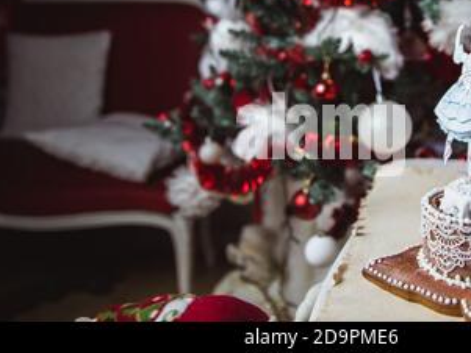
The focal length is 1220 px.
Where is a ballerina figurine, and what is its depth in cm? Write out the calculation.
Pixel: (470, 102)
Endpoints: (463, 25), (468, 175)
Span in the image = √((468 - 463)² + (175 - 25)²) = 150 px
Physical span ≈ 13.9 cm
Depth = focal length · physical span / span in the image = 1220 · 13.9 / 150 = 113.1 cm
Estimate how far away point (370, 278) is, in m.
1.148
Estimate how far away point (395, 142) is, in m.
1.833
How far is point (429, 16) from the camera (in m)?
1.853
